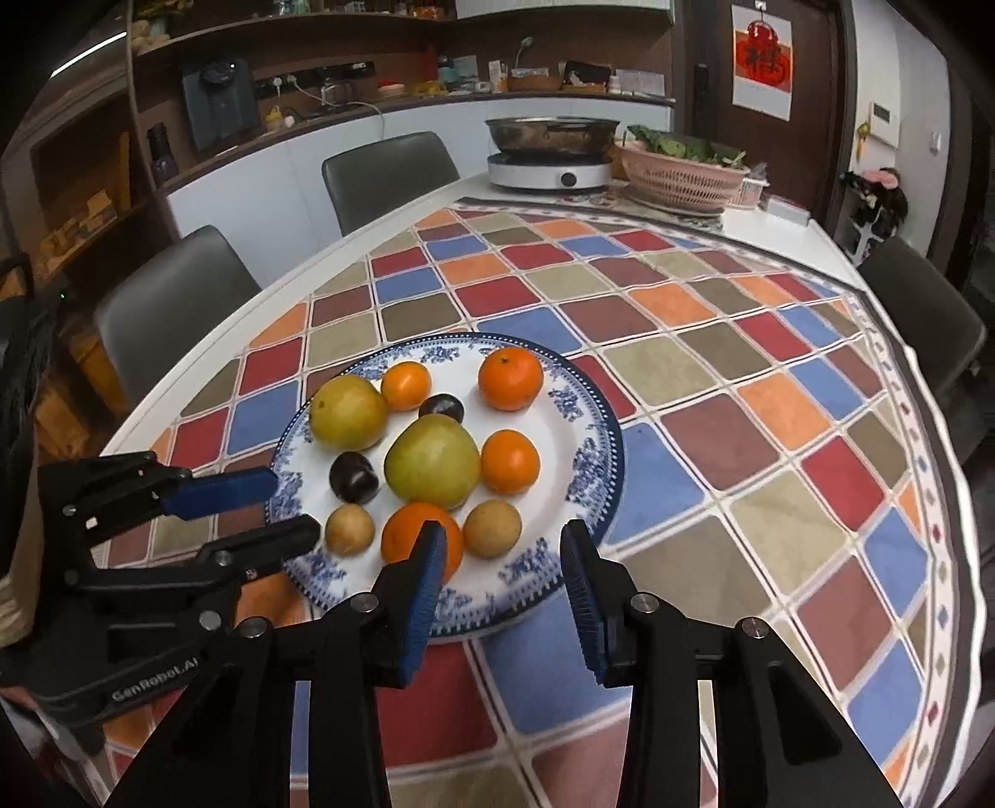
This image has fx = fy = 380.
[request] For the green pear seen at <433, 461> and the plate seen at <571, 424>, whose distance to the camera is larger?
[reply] The plate
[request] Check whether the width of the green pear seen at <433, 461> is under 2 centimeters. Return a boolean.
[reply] False
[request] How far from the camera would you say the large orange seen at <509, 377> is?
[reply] 22.8 centimeters
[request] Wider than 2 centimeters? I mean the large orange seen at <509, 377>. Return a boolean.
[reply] True
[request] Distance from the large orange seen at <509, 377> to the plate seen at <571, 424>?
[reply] 4.7 centimeters
